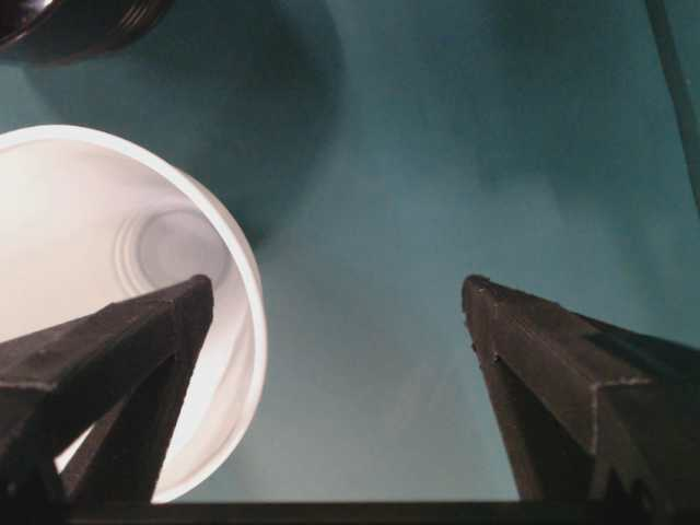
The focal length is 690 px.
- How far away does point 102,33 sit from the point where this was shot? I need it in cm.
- 17.1 cm.
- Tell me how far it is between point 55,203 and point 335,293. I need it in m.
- 0.082 m.
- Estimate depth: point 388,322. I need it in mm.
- 211 mm.
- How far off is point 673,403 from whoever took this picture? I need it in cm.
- 6.5 cm.
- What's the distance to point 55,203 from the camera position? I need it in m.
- 0.167 m.
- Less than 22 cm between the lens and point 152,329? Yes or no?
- Yes.
